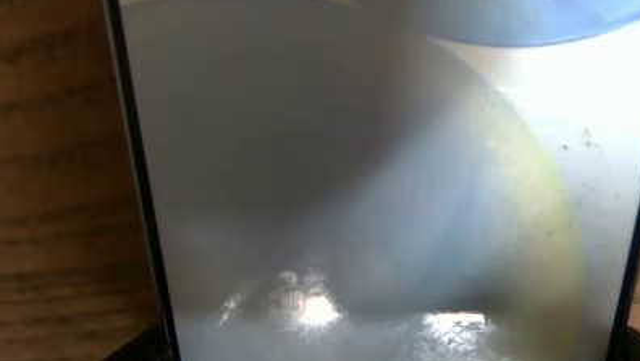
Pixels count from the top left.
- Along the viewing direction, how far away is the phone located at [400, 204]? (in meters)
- 0.071 m.
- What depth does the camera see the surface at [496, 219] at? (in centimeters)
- 7.0 cm.
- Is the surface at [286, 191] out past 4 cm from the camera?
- Yes.
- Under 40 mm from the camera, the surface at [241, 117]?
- No.
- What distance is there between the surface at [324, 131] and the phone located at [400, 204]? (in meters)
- 0.014 m.
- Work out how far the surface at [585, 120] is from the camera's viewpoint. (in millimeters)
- 63 mm.
